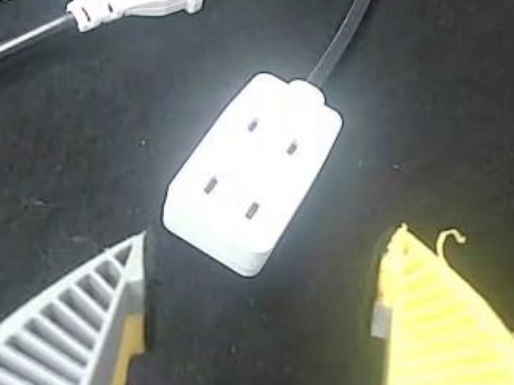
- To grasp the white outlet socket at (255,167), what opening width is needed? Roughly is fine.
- Just about 3 cm.
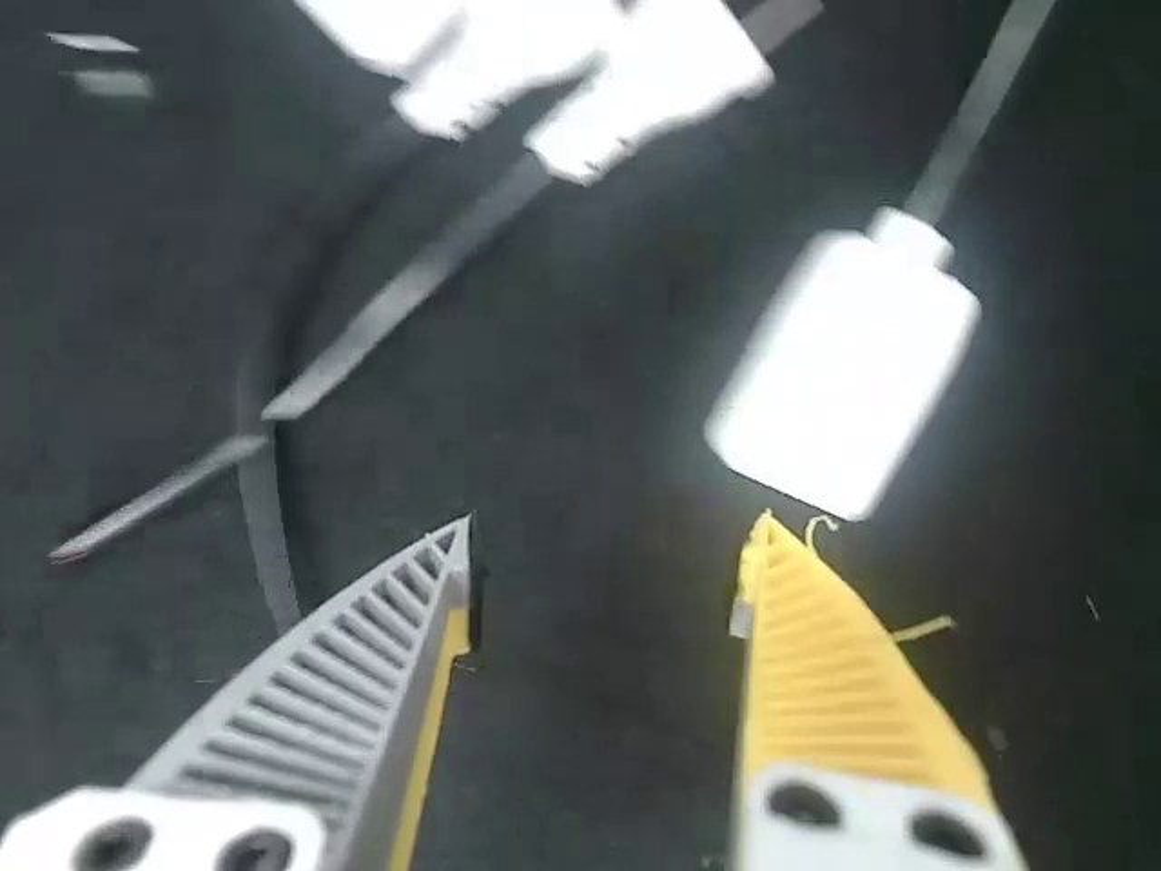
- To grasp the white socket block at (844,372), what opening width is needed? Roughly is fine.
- Just about 3 cm.
